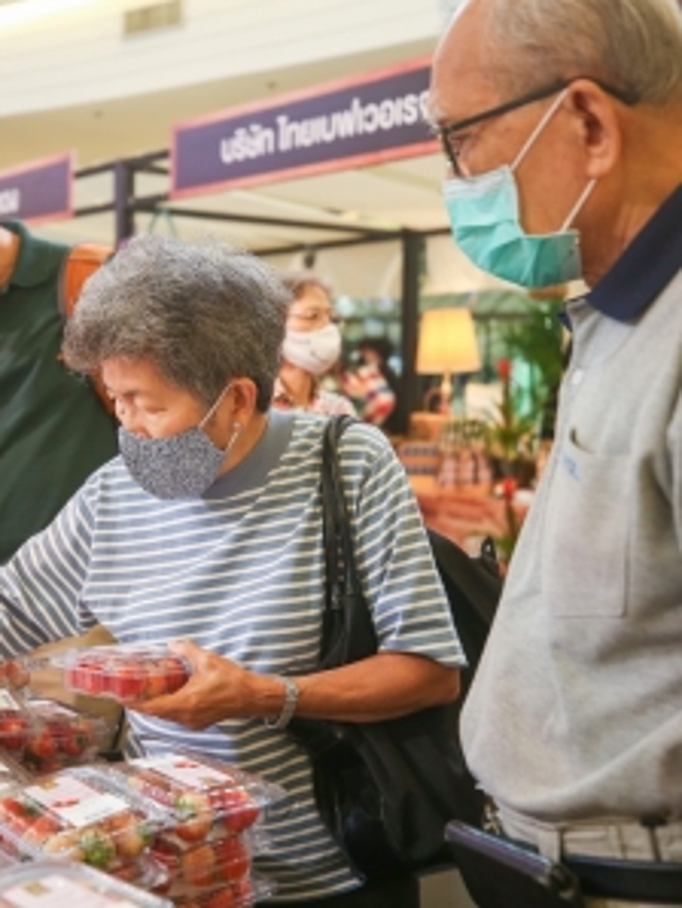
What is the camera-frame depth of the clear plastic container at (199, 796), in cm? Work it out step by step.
Edges: (117, 769), (258, 822)
Physical size across the view ≈ 18.6 cm
Size in pixels = √((258 − 117)² + (822 − 769)²) = 151 px
Focal length ≈ 1270 px
Depth = focal length × physical size ÷ size in pixels = 1270 × 18.6 ÷ 151 = 156.4 cm
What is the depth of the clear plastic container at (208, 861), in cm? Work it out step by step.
Edges: (152, 856), (251, 854)
Physical size across the view ≈ 12.0 cm
Size in pixels = √((251 − 152)² + (856 − 854)²) = 99 px
Depth = focal length × physical size ÷ size in pixels = 1270 × 12.0 ÷ 99 = 153.9 cm
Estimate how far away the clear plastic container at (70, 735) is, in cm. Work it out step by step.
Edges: (26, 732), (116, 732)
Physical size across the view ≈ 13.7 cm
Size in pixels = 116 − 26 = 90 px
Depth = focal length × physical size ÷ size in pixels = 1270 × 13.7 ÷ 90 = 193.3 cm
